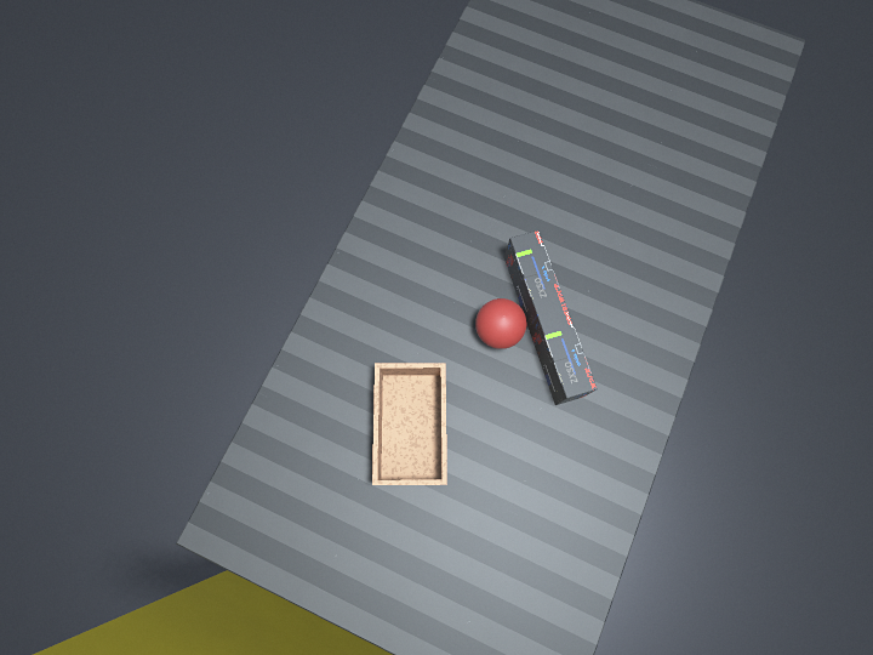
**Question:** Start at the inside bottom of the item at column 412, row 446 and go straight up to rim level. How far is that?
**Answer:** approximately 5cm

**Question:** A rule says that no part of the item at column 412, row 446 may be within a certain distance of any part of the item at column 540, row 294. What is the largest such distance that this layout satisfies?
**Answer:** approximately 13cm

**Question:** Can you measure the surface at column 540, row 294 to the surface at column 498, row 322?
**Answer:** approximately 6cm

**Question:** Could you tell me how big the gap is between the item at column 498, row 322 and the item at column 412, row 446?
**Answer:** approximately 6cm

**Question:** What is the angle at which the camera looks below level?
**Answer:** approximately 75°

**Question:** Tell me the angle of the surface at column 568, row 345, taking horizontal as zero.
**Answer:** approximately 0°

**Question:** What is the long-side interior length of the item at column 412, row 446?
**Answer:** approximately 13cm

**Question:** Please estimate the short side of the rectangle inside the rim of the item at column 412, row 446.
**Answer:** approximately 8cm

